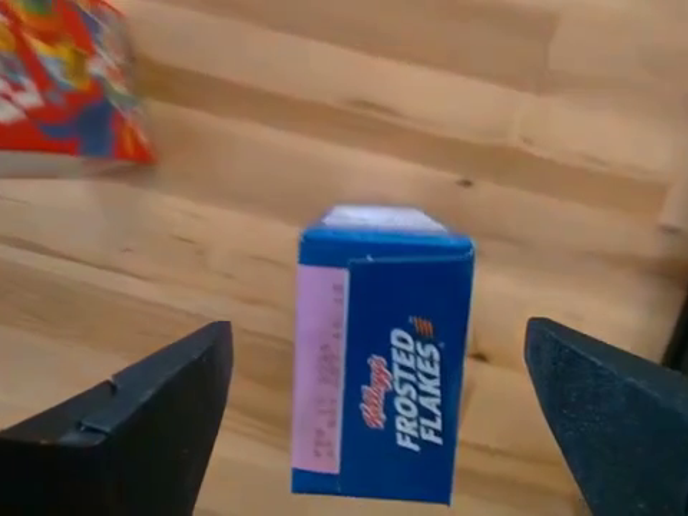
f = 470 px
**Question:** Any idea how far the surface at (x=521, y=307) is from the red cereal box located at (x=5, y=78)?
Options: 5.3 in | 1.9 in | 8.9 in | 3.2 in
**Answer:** 8.9 in

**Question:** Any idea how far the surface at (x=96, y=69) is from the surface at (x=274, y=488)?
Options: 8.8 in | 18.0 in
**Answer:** 8.8 in

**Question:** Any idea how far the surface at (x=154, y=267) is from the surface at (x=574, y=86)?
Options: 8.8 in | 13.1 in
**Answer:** 8.8 in

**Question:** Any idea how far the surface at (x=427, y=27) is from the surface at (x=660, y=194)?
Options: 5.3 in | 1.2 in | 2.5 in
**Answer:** 5.3 in

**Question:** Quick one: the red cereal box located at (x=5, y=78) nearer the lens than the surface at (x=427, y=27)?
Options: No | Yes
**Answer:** Yes

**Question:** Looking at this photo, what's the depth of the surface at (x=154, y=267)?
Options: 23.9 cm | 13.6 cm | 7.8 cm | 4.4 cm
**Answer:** 23.9 cm

